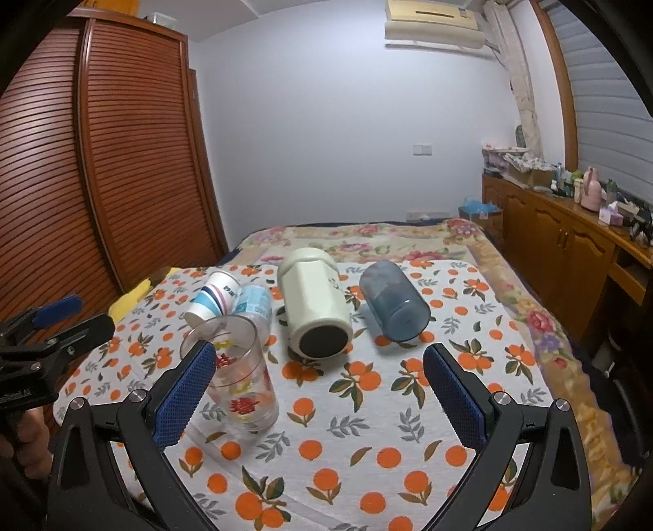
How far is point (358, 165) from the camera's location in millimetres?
2018

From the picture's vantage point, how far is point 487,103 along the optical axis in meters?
1.507

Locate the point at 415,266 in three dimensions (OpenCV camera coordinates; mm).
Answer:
(180, -8, 451)

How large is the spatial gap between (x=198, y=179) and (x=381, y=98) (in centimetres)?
159.0

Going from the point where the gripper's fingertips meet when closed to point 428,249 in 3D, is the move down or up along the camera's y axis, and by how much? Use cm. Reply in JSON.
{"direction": "up", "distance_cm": 13.7}

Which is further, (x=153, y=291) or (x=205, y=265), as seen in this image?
(x=205, y=265)

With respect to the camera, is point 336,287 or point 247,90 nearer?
point 336,287

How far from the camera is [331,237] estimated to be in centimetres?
137.4

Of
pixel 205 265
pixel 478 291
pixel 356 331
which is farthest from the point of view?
pixel 205 265

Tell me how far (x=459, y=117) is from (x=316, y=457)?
2.433 metres

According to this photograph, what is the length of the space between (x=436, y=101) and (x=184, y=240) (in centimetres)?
217.7

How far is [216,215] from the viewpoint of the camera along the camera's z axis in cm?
148.6

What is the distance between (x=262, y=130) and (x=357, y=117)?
2.760ft

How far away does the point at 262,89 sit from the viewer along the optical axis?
1.766 meters

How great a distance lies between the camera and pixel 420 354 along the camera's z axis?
0.882 ft

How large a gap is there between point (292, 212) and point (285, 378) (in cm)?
215.5

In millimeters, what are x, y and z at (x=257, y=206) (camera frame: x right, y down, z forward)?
(-600, -616, 2317)

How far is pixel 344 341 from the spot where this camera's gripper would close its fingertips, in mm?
149

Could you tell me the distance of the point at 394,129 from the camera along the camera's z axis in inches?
71.54

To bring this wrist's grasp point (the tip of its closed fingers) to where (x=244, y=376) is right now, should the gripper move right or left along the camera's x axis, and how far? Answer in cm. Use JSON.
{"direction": "left", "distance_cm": 5.5}

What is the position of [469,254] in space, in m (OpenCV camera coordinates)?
(0.683, -0.076, 0.997)

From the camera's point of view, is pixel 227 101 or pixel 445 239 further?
pixel 227 101

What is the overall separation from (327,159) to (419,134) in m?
0.835

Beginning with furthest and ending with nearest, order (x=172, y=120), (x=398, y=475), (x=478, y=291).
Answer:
(x=172, y=120)
(x=478, y=291)
(x=398, y=475)

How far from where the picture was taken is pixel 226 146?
2.057 metres

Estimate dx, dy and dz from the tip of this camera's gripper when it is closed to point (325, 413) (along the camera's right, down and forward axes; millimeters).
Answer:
(4, 104, 89)

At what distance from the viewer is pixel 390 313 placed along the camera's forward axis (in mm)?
275
